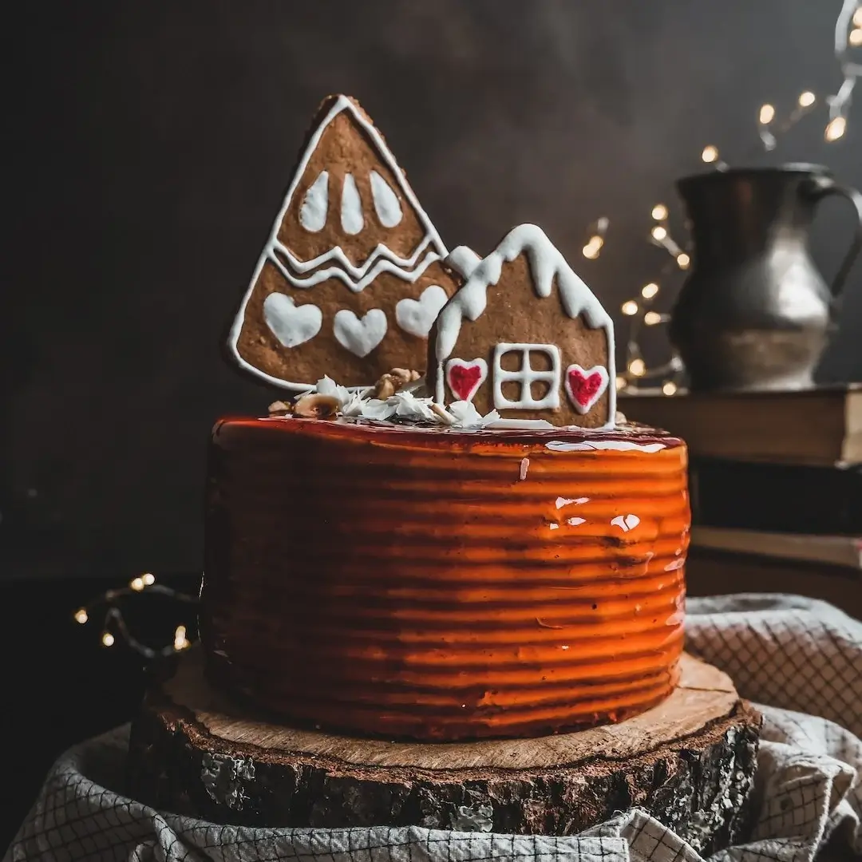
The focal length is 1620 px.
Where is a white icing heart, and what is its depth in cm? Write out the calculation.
Pixel: (291, 320)
Endpoints: (264, 305), (316, 334)
Span in pixels = sqrt((316 - 264)**2 + (334 - 305)**2) = 60 px
Physical span ~ 2.3 cm
Distance from the camera = focal length * physical span / span in pixels = 1620 * 2.3 / 60 = 62.1 cm
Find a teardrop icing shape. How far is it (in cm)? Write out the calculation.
Pixel: (351, 207)
Endpoints: (348, 173), (353, 235)
Span in pixels = sqrt((353 - 348)**2 + (235 - 173)**2) = 62 px
Physical span ~ 2.4 cm
Distance from the camera = focal length * physical span / span in pixels = 1620 * 2.4 / 62 = 62.7 cm
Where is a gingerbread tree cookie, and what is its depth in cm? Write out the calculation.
Pixel: (342, 266)
Endpoints: (309, 385), (370, 121)
Span in pixels = sqrt((370 - 309)**2 + (385 - 121)**2) = 271 px
Physical span ~ 10.4 cm
Distance from the camera = focal length * physical span / span in pixels = 1620 * 10.4 / 271 = 62.2 cm
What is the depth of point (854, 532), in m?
0.734
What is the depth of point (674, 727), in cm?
53.8
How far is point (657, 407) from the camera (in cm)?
81.3
